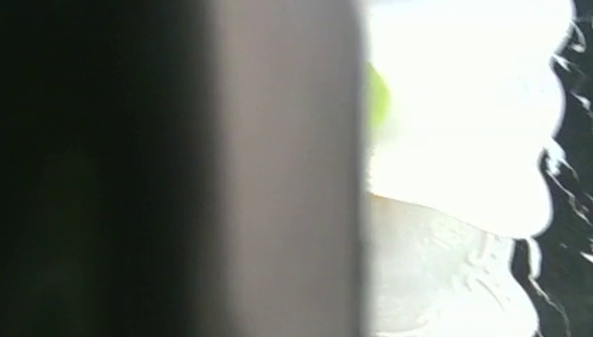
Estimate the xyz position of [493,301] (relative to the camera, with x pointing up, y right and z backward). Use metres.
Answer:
(-0.069, 0.101, -0.321)

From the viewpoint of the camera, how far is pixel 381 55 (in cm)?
23.4

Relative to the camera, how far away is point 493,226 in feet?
0.617

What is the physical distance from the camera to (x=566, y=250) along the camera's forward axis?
358mm

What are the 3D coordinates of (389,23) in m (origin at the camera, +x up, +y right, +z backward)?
(0.055, 0.035, -0.245)

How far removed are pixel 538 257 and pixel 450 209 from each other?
0.186 metres

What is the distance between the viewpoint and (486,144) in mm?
210

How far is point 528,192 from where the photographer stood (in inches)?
7.61

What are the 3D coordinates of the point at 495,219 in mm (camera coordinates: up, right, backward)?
(-16, 59, -189)

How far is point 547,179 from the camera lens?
0.385 m

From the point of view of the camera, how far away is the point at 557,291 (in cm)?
34.3

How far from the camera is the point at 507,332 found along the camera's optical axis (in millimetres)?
315

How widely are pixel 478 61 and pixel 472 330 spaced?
0.145 meters

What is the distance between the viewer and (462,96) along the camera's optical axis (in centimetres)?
22.5
